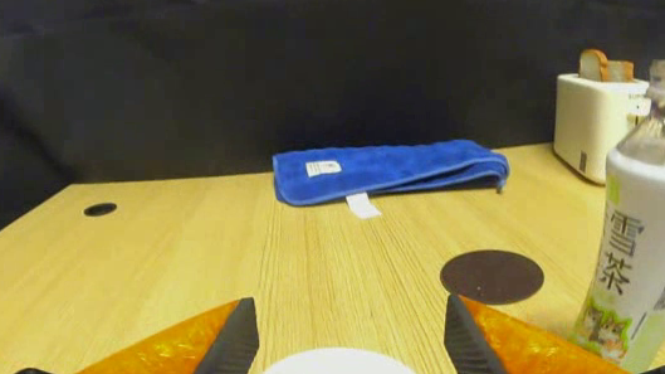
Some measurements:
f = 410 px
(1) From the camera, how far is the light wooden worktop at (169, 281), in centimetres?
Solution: 37.8 centimetres
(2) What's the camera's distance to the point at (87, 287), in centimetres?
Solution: 35.5 centimetres
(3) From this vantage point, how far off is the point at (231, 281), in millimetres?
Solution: 381 millimetres
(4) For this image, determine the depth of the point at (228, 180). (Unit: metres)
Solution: 0.681 metres
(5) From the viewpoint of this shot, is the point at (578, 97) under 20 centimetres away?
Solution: no
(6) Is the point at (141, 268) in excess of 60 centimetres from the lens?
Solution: no
